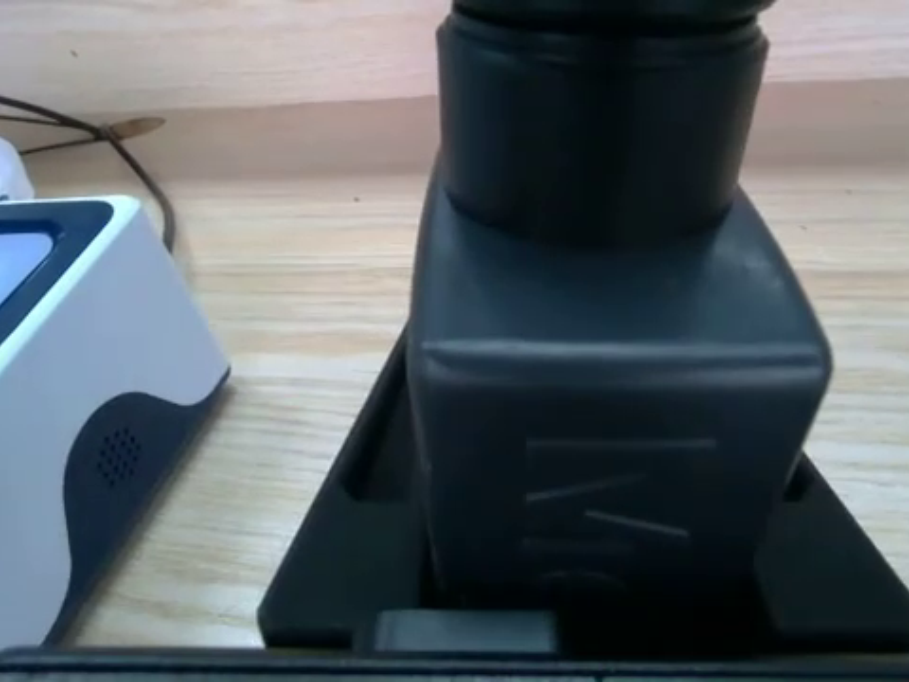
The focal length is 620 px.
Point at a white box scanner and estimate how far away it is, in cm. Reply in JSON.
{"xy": [67, 366], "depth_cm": 14.1}
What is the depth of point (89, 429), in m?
0.147
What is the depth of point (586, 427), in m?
0.055
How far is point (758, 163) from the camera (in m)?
0.296
